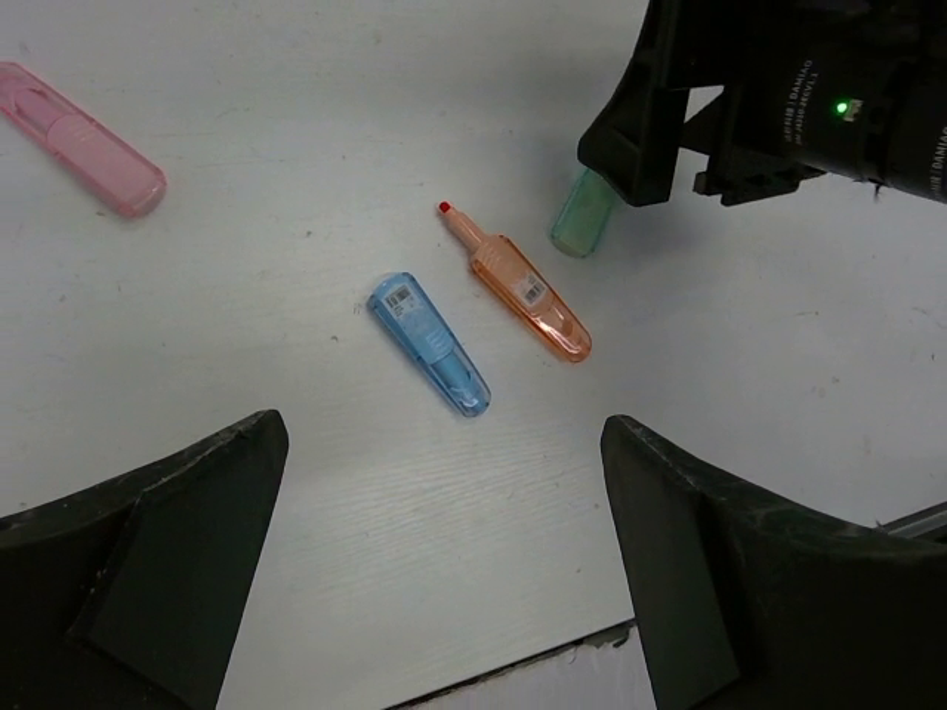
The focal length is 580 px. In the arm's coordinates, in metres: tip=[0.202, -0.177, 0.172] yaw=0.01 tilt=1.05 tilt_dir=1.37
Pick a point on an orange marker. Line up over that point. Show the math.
Orange marker: at (497, 262)
Spot straight below the gripper: (347, 429)
Gap right in the image ≈ 0.075 m
Gap up in the image ≈ 0.090 m
Image right, in the arm's axes = (cos(yaw), sin(yaw)) = (cos(0.01), sin(0.01)) = (1.000, 0.010)
Image up, in the arm's axes = (-sin(yaw), cos(yaw)) = (-0.010, 1.000)
Move = gap right * image right + gap up * image up = 0.075 * (1.000, 0.010) + 0.090 * (-0.010, 1.000) = (0.074, 0.091) m
Goal = tip + move = (0.202, -0.177) + (0.074, 0.091) = (0.276, -0.086) m
Length of the move = sqrt(0.074^2 + 0.091^2) = 0.117 m
Lined up before moving (within 0.02 m)? 0.117 >= 0.02, so no
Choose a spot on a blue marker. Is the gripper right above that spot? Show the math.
Blue marker: at (400, 302)
Spot straight below the gripper: (347, 429)
Gap right in the image ≈ 0.023 m
Gap up in the image ≈ 0.065 m
Image right, in the arm's axes = (cos(yaw), sin(yaw)) = (cos(0.01), sin(0.01)) = (1.000, 0.010)
Image up, in the arm's axes = (-sin(yaw), cos(yaw)) = (-0.010, 1.000)
Move = gap right * image right + gap up * image up = 0.023 * (1.000, 0.010) + 0.065 * (-0.010, 1.000) = (0.022, 0.065) m
Goal = tip + move = (0.202, -0.177) + (0.022, 0.065) = (0.224, -0.112) m
Length of the move = sqrt(0.022^2 + 0.065^2) = 0.069 m
Lined up (within 0.02 m)? 0.069 >= 0.02, so no
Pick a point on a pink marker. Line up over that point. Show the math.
Pink marker: at (123, 178)
Spot straight below the gripper: (347, 429)
Gap right in the image ≈ -0.108 m
Gap up in the image ≈ 0.113 m
Image right, in the arm's axes = (cos(yaw), sin(yaw)) = (cos(0.01), sin(0.01)) = (1.000, 0.010)
Image up, in the arm's axes = (-sin(yaw), cos(yaw)) = (-0.010, 1.000)
Move = gap right * image right + gap up * image up = -0.108 * (1.000, 0.010) + 0.113 * (-0.010, 1.000) = (-0.109, 0.112) m
Goal = tip + move = (0.202, -0.177) + (-0.109, 0.112) = (0.093, -0.065) m
Length of the move = sqrt((-0.109)^2 + 0.112^2) = 0.156 m
Lined up before moving (within 0.02 m)? 0.156 >= 0.02, so no
